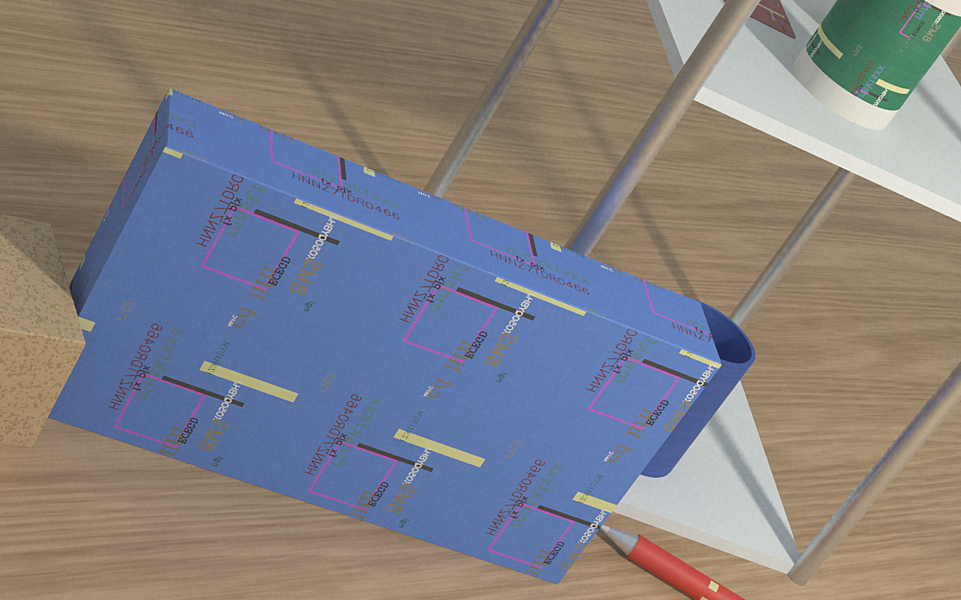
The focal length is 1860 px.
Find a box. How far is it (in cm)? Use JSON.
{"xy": [372, 345], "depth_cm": 99.7}
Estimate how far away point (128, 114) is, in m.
1.294
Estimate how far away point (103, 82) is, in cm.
131.1
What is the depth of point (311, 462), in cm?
104.0
